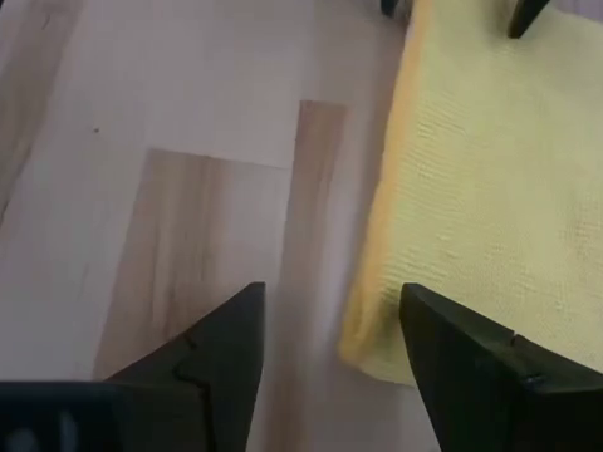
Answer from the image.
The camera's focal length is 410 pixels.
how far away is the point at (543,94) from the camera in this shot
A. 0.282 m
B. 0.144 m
B
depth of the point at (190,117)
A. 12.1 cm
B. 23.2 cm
A
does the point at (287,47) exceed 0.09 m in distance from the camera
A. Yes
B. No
A
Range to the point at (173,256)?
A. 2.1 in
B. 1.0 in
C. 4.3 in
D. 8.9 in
C
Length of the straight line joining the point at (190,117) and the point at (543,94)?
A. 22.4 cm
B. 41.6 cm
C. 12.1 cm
C
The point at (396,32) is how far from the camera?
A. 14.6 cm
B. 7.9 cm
A
